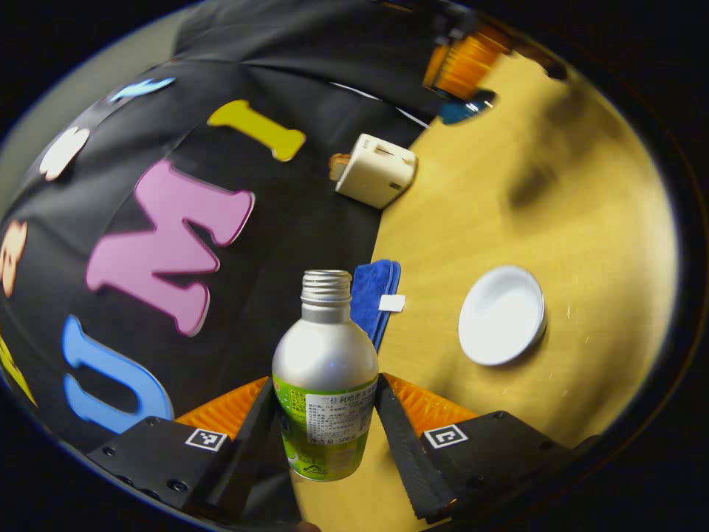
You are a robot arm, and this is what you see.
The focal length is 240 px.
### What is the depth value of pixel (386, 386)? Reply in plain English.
Looks like 12.0 centimetres.

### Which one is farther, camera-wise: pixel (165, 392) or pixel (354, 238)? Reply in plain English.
My answer is pixel (354, 238).

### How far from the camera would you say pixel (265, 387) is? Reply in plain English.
11.2 centimetres from the camera.

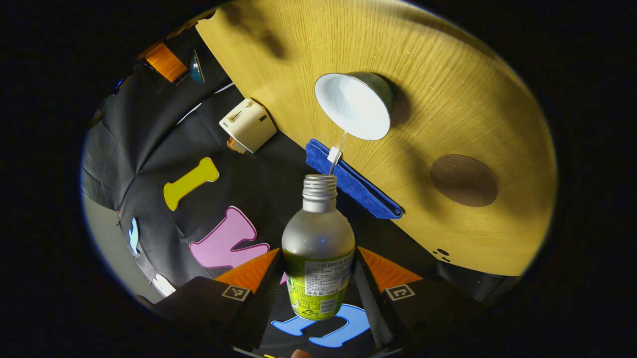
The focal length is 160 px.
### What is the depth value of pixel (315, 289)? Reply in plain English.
Looks like 9.7 centimetres.

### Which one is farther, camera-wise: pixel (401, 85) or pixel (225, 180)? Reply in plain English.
My answer is pixel (225, 180).

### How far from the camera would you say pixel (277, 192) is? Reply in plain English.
55.6 centimetres from the camera.

